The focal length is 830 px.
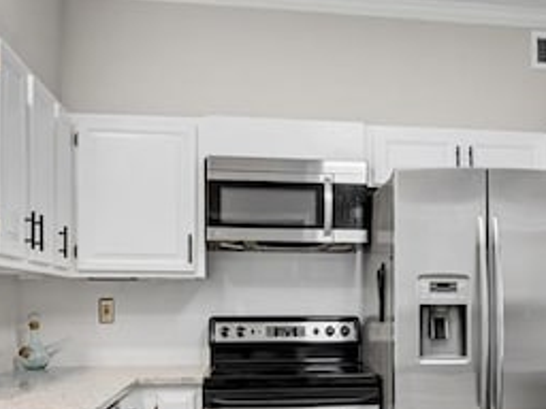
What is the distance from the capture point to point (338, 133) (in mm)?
4132

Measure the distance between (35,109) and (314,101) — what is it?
5.13ft

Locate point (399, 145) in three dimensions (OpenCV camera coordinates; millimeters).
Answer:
(644, -297, 4193)

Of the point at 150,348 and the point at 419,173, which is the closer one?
the point at 419,173

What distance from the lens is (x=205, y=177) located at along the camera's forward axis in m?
4.04

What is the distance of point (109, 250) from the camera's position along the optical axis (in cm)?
402

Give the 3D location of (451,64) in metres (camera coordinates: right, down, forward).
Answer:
(0.97, -0.76, 4.51)

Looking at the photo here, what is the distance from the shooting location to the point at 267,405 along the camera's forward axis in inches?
144

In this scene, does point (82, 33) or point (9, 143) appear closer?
point (9, 143)

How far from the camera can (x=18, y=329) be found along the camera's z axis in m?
4.15

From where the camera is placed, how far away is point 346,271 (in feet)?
14.2

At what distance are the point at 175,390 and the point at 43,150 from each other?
1147 millimetres

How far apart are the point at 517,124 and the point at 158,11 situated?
197cm

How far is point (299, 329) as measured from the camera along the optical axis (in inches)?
164

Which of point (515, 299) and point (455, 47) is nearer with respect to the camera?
point (515, 299)

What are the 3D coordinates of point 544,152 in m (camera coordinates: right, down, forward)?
(1.41, -0.28, 4.20)

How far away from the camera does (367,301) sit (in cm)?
408

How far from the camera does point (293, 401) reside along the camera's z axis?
3.66 meters

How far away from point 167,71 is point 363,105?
1012 millimetres

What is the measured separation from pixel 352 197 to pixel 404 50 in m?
0.99

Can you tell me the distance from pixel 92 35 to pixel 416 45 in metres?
1.65
